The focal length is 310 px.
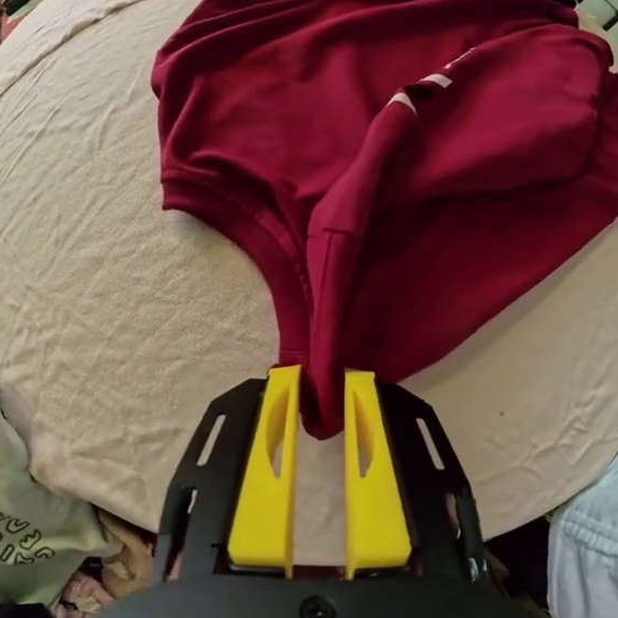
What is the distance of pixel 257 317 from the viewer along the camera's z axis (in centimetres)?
21.7

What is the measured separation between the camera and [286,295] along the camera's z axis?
209 mm

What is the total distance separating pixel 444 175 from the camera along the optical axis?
0.206 metres

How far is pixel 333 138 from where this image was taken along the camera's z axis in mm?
228

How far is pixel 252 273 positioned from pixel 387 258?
95 millimetres

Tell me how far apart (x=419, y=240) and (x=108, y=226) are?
24.5 cm

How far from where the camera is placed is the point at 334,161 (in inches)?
8.83

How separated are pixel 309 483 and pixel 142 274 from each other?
204 mm

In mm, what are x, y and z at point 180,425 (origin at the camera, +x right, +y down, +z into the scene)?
(-97, 83, 206)

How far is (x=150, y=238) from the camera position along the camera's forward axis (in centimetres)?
22.3

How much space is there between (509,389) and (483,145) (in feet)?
0.655

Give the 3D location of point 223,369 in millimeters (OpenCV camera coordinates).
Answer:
(-62, 42, 212)

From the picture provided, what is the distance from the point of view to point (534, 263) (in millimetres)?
218

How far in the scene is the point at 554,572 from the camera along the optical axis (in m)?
0.180

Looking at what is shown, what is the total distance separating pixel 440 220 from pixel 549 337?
147 mm

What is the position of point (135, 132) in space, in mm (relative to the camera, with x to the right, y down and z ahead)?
(-154, -167, 235)

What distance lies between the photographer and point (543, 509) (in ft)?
0.674

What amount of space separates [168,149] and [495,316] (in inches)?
11.21
